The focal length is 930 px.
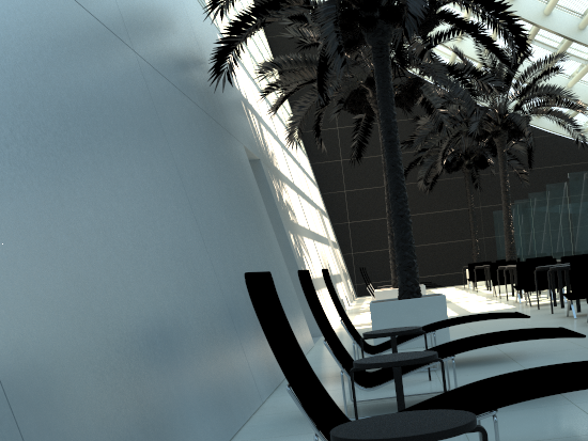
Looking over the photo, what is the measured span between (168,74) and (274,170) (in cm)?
899

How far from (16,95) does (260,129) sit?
46.9 feet

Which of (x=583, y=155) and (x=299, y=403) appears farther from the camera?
(x=583, y=155)

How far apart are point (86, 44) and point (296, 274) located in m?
10.1

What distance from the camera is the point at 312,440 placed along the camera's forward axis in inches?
242

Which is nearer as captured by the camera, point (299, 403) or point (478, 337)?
point (299, 403)

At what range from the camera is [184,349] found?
20.5 feet

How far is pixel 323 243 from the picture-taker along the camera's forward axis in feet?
88.3

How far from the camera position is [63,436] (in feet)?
12.3

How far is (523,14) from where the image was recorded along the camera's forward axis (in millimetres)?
24504

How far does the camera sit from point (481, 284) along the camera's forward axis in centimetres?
3309

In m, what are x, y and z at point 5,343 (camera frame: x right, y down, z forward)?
(-1.09, 0.47, 3.60)

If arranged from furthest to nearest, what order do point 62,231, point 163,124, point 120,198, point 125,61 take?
1. point 163,124
2. point 125,61
3. point 120,198
4. point 62,231

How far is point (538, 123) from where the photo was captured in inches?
1430

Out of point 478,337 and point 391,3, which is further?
point 391,3

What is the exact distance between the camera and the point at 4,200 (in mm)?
4177

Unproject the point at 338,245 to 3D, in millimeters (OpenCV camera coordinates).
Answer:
(1749, 981, 36915)

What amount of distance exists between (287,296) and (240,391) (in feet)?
18.9

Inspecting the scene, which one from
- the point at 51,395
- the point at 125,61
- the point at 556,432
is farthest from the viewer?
the point at 125,61

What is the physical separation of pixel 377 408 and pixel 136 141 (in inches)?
108

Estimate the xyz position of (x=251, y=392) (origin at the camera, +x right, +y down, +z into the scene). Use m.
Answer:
(-0.37, 1.49, 8.01)

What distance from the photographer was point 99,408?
428cm

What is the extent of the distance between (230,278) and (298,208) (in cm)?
1294
